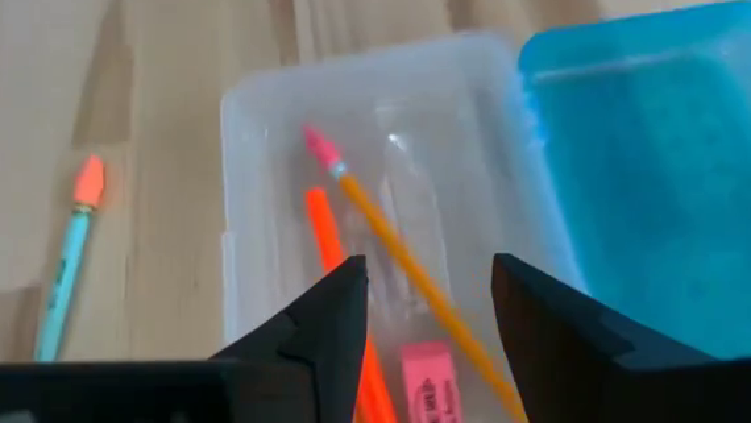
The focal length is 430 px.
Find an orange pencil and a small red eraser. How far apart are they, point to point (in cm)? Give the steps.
Orange pencil: pixel (374, 403), depth ~ 17.0 cm
Small red eraser: pixel (432, 393), depth ~ 17.1 cm
Gap across the image ~ 2.4 cm
Depth gap = 17.1 - 17.0 = 0.1 cm
Distance = sqrt(gap across the image**2 + depth gap**2) = sqrt(2.4**2 + 0.1**2) = 2.4 cm
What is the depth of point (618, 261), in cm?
19.5
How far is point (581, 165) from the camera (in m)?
0.210
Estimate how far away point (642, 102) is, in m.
0.219
